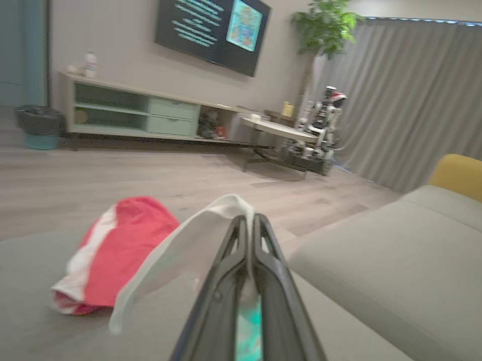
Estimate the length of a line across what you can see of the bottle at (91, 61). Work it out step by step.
Real span ≈ 18.0 cm
Edges: (91, 51), (91, 77)
Span in the image = 77 − 51 = 26 px
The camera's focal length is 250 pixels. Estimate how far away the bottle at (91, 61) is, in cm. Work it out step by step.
Depth = focal length × real span / span in the image = 250 × 18.0 / 26 = 173.1 cm
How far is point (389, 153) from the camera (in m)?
3.42
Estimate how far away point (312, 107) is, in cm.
289.7
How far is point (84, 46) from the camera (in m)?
1.83
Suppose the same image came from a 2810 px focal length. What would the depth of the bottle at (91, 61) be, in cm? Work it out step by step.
Depth = focal length × real span / span in the image = 2810 × 18.0 / 26 = 1945.4 cm
